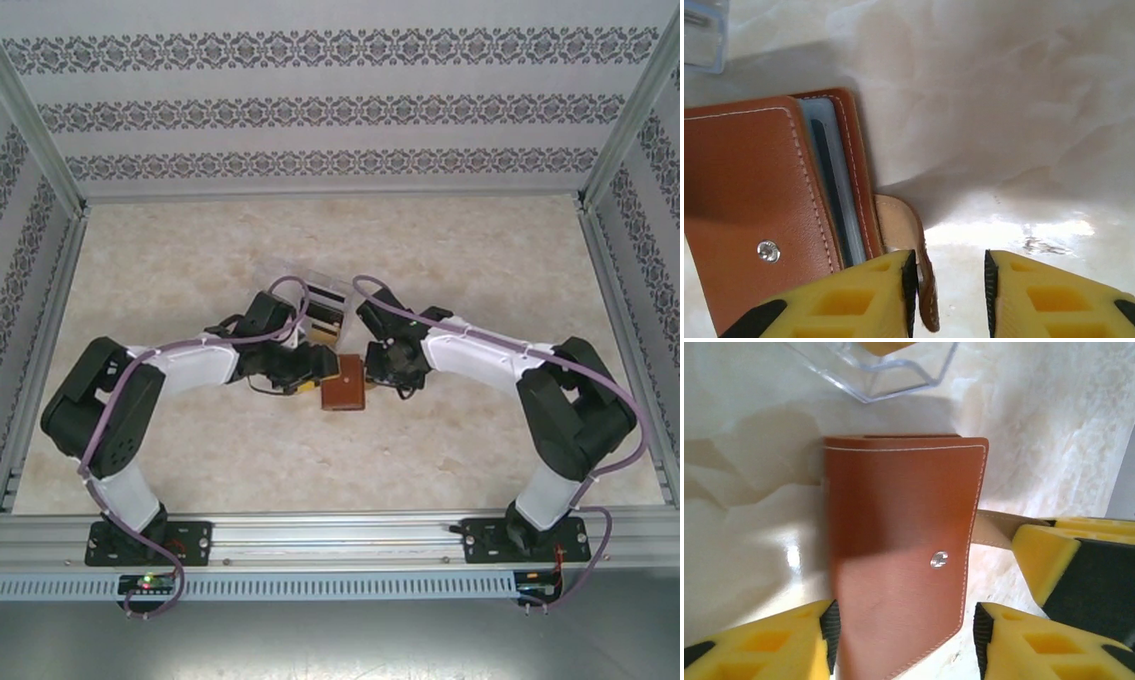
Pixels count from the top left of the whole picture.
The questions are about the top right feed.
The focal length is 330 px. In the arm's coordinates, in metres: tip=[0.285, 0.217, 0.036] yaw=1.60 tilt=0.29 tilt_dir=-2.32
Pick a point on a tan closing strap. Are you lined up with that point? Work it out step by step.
Tan closing strap: at (908, 230)
Going straight down, the gripper lands at: (966, 219)
Offset right in the picture ≈ -0.021 m
Offset up in the picture ≈ -0.004 m
Picture right, in the arm's axes = (cos(yaw), sin(yaw)) = (cos(1.60), sin(1.60)) = (-0.029, 1.000)
Picture up, in the arm's axes = (-sin(yaw), cos(yaw)) = (-1.000, -0.029)
Move = offset right × picture right + offset up × picture up = -0.021 × (-0.029, 1.000) + (-0.004) × (-1.000, -0.029) = (0.005, -0.021) m
Goal = tip + move = (0.285, 0.217) + (0.005, -0.021) = (0.290, 0.196) m
Length of the move = √(0.005² + (-0.021)²) = 0.022 m
Lined up (within 0.02 m)? 0.022 ≥ 0.02, so no
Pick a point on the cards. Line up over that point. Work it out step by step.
Cards: at (841, 189)
Going straight down, the gripper lands at: (966, 219)
Offset right in the picture ≈ -0.040 m
Offset up in the picture ≈ 0.015 m
Picture right, in the arm's axes = (cos(yaw), sin(yaw)) = (cos(1.60), sin(1.60)) = (-0.029, 1.000)
Picture up, in the arm's axes = (-sin(yaw), cos(yaw)) = (-1.000, -0.029)
Move = offset right × picture right + offset up × picture up = -0.040 × (-0.029, 1.000) + 0.015 × (-1.000, -0.029) = (-0.014, -0.040) m
Goal = tip + move = (0.285, 0.217) + (-0.014, -0.040) = (0.271, 0.177) m
Length of the move = √((-0.014)² + (-0.040)²) = 0.042 m
Lined up before the move (within 0.02 m)? 0.042 ≥ 0.02, so no
